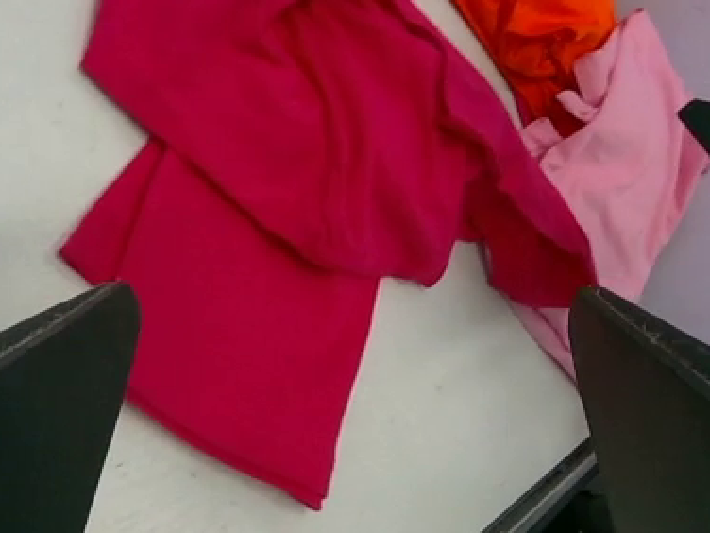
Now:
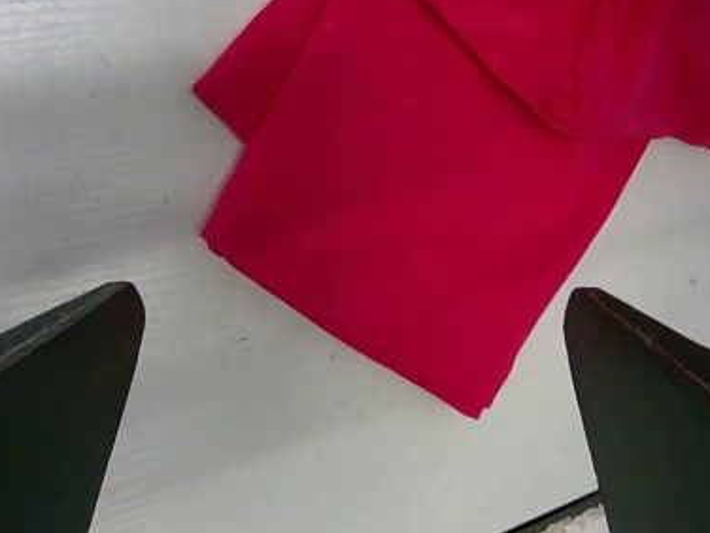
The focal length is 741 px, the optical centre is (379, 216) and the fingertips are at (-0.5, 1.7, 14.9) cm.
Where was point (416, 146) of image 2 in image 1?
[226, 285]
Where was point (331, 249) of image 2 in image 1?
[181, 370]
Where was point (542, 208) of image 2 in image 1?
[323, 328]
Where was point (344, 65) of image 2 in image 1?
[167, 230]
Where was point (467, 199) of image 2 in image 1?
[270, 322]
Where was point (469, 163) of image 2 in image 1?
[265, 296]
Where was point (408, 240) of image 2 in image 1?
[236, 357]
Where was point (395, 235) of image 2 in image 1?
[226, 354]
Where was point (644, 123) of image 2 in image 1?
[375, 259]
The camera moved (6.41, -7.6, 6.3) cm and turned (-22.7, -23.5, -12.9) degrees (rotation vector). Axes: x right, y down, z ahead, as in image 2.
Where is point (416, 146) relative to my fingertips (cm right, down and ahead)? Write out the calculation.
Match in image 1: (226, 285)
Lens distortion: small
Without the rotation = (226, 285) rotated by (22.7, 23.5, 12.9) degrees = (559, -20)
Shift in y = -20 - 146 = -166 px
Pixels from centre = -20 - 216 = -236 px
Depth = (focal length · move down - pixels from centre · move ahead) / shift = (741 · (-7.6) - (-236) · 6.3) / (-166) = (-5631.6 - (-1486.8)) / (-166) = -4144.8 / (-166) = 25.0 cm
Right of the camera = (x - centre x) · depth / focal length = (416 - 379) · 25.0 / 741 = 1.2 cm
Down from the camera = (y - centre y) · depth / focal length = (146 - 216) · 25.0 / 741 = -2.4 cm
From the fingertips = (right, down, depth) - fingertips = (1.2, -2.4, 25.0) - (-0.5, 1.7, 14.9) = (1.7, -4.1, 10.1) cm
Would closing now pinch that exact spot? no
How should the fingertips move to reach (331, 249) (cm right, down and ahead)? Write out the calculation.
Match in image 1: (181, 370)
Lens distortion: small
Without the rotation = (181, 370) rotated by (22.7, 23.5, 12.9) degrees = (496, 58)
Shift in y = 58 - 249 = -191 px
Pixels from centre = 58 - 216 = -158 px
Depth = (focal length · move down - pixels from centre · move ahead) / shift = (741 · (-7.6) - (-158) · 6.3) / (-191) = (-5631.6 - (-995.4)) / (-191) = -4636.2 / (-191) = 24.3 cm
Right of the camera = (x - centre x) · depth / focal length = (331 - 379) · 24.3 / 741 = -1.6 cm
Down from the camera = (y - centre y) · depth / focal length = (249 - 216) · 24.3 / 741 = 1.1 cm
From the fingertips = (right, down, depth) - fingertips = (-1.6, 1.1, 24.3) - (-0.5, 1.7, 14.9) = (-1.1, -0.6, 9.4) cm
Would closing now pinch that exact spot? no
